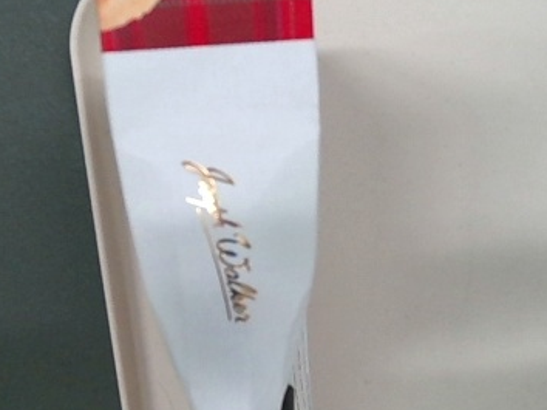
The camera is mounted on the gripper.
Let me know the depth of point [385, 50]. Reply in plain English. -> The distance from the camera to point [385, 50] is 9.6 inches.
how about point [11, 34], is it farther than 16 inches from the camera -> No.
What's the depth to point [394, 81]? Reply in plain English. -> Point [394, 81] is at a depth of 9.7 inches.
Length of the straight line joining point [346, 93] and point [385, 50]? Reply in plain English. -> The Euclidean distance from point [346, 93] to point [385, 50] measures 0.9 inches.
i need the depth for point [346, 93]
Reply in plain English. -> The camera depth at point [346, 93] is 9.7 inches.
If you measured straight from point [11, 34] to point [394, 155] with a ruler, what would you get? Reply in plain English. -> Measured point to point, point [11, 34] and point [394, 155] are 6.4 inches apart.
